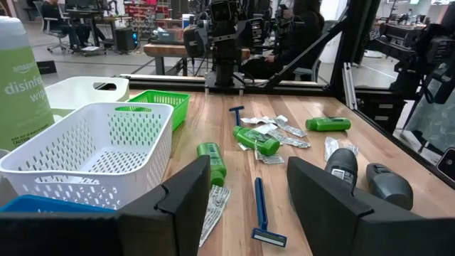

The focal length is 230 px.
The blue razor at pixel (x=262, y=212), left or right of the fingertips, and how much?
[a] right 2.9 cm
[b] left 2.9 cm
a
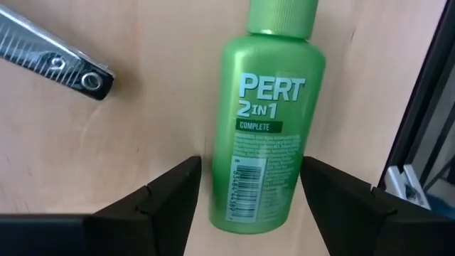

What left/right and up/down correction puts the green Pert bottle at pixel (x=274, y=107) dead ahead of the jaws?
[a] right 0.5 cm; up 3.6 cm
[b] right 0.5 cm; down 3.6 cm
a
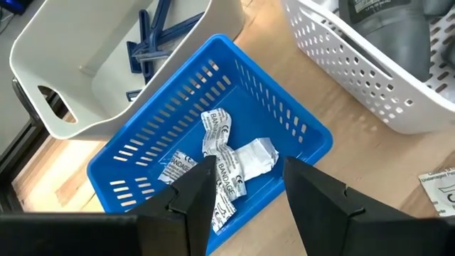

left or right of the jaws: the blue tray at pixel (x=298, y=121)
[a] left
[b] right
b
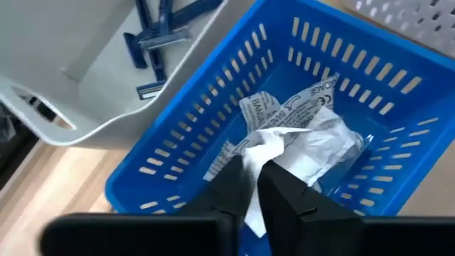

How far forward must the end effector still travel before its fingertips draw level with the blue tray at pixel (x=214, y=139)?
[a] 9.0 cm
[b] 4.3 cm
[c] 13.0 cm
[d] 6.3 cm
d
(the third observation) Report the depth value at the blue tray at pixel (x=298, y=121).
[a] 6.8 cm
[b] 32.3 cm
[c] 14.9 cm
c
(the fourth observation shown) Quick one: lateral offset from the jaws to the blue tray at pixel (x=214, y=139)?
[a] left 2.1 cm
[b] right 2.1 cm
a
